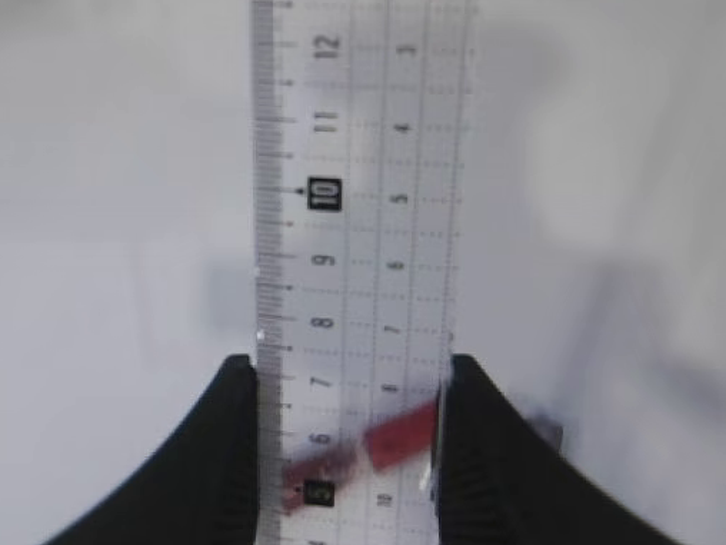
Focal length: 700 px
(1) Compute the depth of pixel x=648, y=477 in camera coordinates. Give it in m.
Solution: Roughly 0.238 meters from the viewpoint.
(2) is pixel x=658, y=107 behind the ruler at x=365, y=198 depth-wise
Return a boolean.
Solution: True
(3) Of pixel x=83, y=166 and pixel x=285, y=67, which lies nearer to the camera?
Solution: Pixel x=285, y=67 is closer.
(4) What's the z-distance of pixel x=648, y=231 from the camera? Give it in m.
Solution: Depth: 0.252 meters.
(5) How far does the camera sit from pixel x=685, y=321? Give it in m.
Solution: About 0.246 meters from the camera.
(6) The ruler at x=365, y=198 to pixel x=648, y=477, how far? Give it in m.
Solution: Close to 0.176 meters.
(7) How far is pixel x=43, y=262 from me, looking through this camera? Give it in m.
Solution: Estimated at 0.257 meters.
